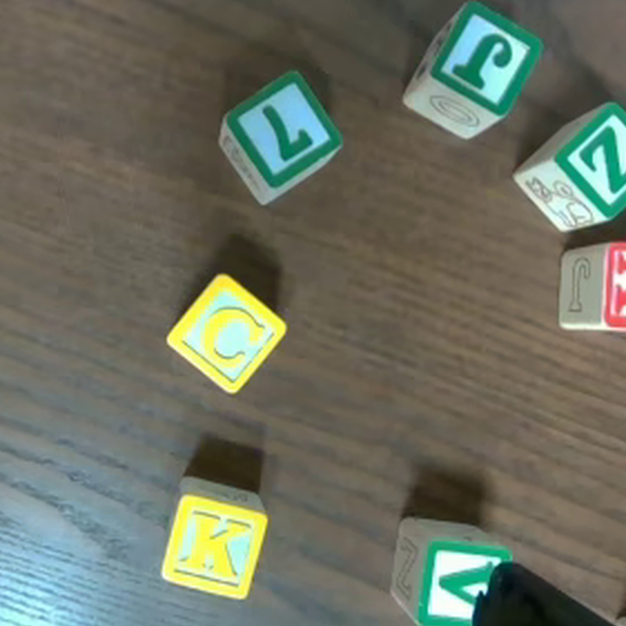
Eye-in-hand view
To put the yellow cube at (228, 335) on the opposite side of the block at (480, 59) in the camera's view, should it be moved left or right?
right
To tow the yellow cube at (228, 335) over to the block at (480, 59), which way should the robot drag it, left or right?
right
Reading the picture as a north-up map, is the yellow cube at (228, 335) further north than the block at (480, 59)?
no
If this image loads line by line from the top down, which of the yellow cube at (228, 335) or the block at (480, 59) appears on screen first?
the block
